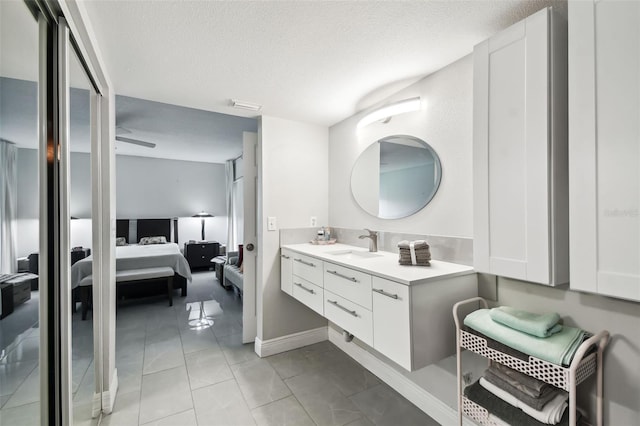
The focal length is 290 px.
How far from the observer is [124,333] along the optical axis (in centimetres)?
312

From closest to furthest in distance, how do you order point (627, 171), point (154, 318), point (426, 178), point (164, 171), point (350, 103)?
point (627, 171)
point (426, 178)
point (350, 103)
point (154, 318)
point (164, 171)

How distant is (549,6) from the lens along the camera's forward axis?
131 centimetres

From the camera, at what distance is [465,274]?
162cm

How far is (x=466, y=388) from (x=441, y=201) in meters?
1.05

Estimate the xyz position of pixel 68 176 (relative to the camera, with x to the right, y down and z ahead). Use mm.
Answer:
(-1053, -153, 1223)

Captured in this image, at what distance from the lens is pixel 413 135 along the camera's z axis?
209 cm

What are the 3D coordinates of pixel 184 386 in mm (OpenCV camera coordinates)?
(-1012, 1296, 2182)

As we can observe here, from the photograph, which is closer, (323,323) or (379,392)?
(379,392)

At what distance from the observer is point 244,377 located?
7.55 ft

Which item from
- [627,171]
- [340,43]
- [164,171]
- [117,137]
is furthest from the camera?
[164,171]

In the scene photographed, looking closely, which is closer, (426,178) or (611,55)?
(611,55)

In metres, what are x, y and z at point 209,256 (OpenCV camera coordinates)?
(-2.45, 0.97, 6.48)

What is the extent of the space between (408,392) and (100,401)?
6.67 feet

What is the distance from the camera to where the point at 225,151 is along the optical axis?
19.0ft

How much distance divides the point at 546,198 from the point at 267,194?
2.09 m

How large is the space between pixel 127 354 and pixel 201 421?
4.33ft

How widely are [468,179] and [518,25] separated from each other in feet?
2.55

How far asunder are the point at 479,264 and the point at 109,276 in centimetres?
223

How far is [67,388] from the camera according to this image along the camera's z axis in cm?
116

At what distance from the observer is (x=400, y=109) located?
204 centimetres

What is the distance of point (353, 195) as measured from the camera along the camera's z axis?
2693 millimetres

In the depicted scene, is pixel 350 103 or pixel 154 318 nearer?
pixel 350 103
